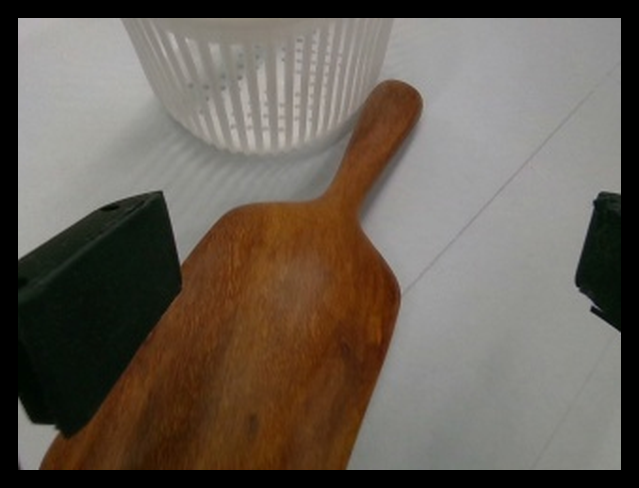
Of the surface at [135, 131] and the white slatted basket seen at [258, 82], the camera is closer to the white slatted basket seen at [258, 82].
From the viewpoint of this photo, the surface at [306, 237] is 159 mm away.
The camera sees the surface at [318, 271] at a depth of 153 mm.
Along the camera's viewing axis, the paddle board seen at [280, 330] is 139 mm out.
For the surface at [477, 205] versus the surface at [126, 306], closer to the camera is the surface at [126, 306].
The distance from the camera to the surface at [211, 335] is 136 mm.
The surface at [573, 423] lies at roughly 180 mm from the camera.
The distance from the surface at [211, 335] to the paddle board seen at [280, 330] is 22 mm.
